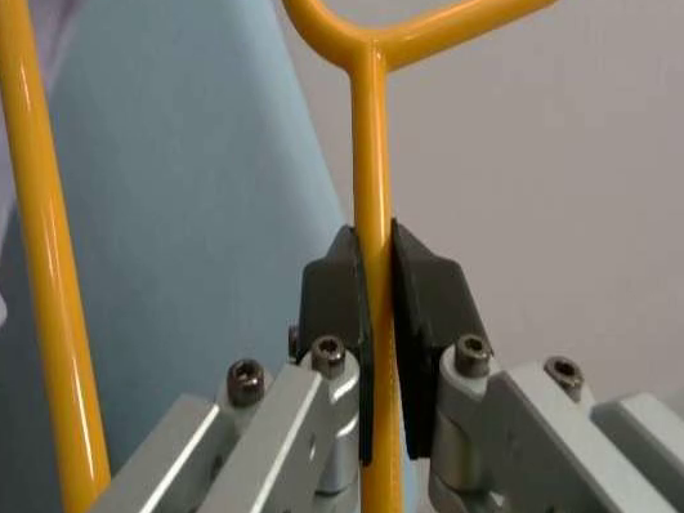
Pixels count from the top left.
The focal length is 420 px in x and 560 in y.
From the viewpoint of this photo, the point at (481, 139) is 61 cm away.
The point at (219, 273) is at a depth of 53 cm.
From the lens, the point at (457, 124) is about 61 cm away.
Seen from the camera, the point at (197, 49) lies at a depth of 52 cm.
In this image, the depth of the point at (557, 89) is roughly 59 cm.
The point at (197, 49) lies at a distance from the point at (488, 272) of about 47 cm.
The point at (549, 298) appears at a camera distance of 62 cm.
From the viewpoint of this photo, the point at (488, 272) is 63 cm away.
